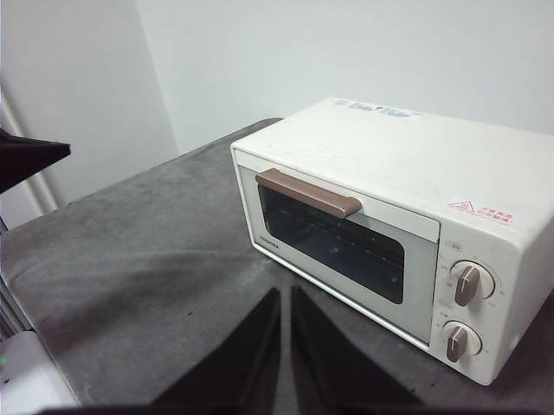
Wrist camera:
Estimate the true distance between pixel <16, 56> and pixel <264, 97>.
Roughly 783 mm
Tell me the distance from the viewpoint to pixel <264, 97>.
Roughly 1130 mm
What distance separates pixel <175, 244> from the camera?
Roughly 683 mm
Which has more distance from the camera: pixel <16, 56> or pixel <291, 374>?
Pixel <16, 56>
